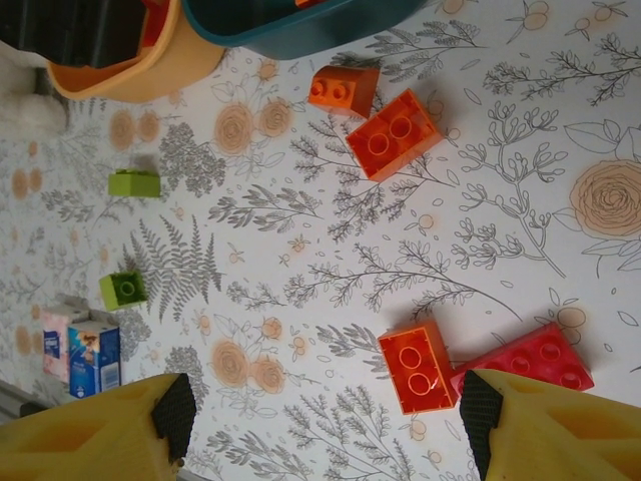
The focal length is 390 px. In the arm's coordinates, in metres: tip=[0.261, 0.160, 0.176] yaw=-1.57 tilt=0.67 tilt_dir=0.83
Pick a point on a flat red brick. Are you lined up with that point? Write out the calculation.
Flat red brick: at (526, 361)
Spot straight below the gripper: (461, 295)
Offset right in the picture ≈ 0.035 m
Offset up in the picture ≈ -0.029 m
Picture right, in the arm's axes = (cos(yaw), sin(yaw)) = (cos(-1.57), sin(-1.57)) = (0.001, -1.000)
Picture up, in the arm's axes = (-sin(yaw), cos(yaw)) = (1.000, 0.001)
Move = offset right × picture right + offset up × picture up = 0.035 × (0.001, -1.000) + (-0.029) × (1.000, 0.001) = (-0.029, -0.035) m
Target = tip + move = (0.261, 0.160) + (-0.029, -0.035) = (0.232, 0.125) m
Distance to move = √((-0.029)² + (-0.035)²) = 0.045 m
Lined up (within 0.02 m)? 0.045 ≥ 0.02, so no
